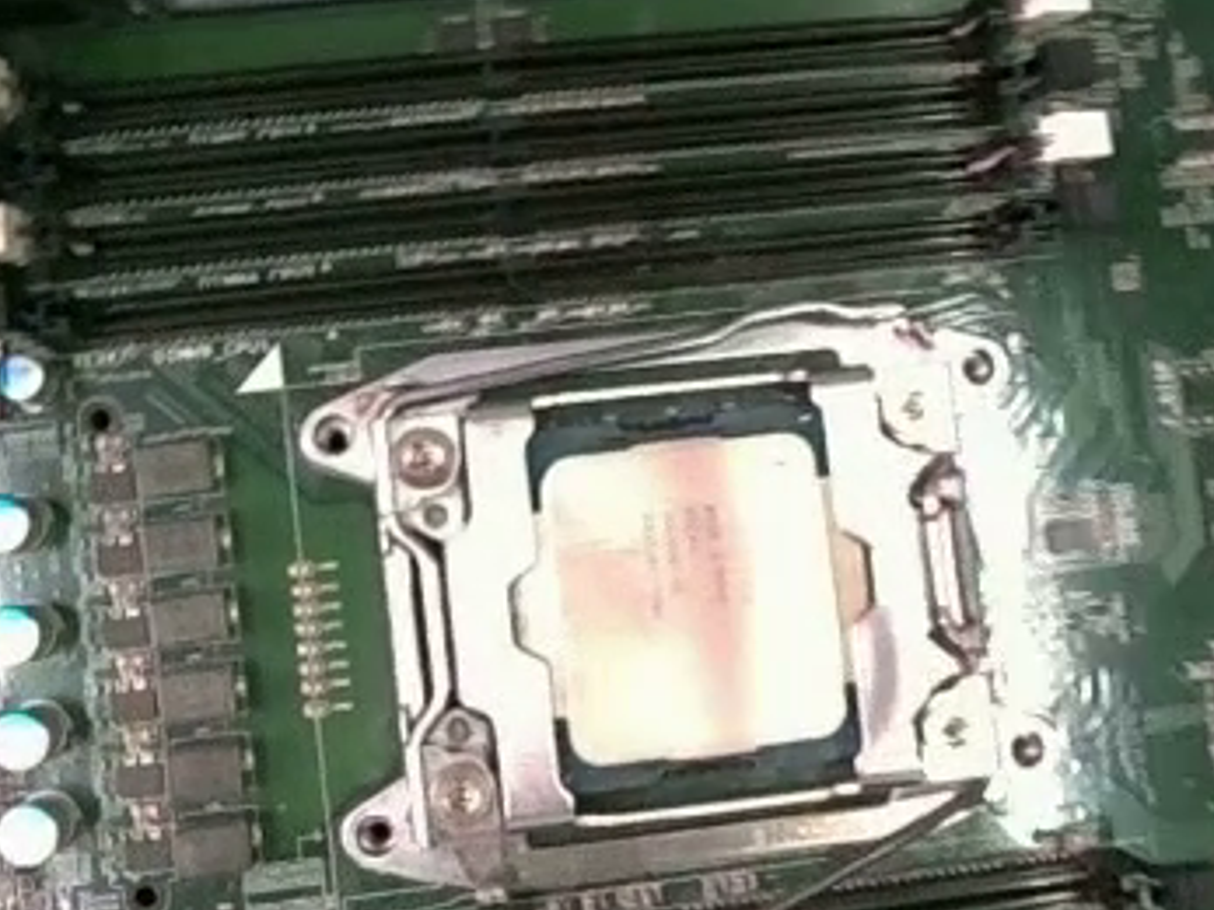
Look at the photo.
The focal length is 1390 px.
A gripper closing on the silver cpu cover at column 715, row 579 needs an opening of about 83 mm.
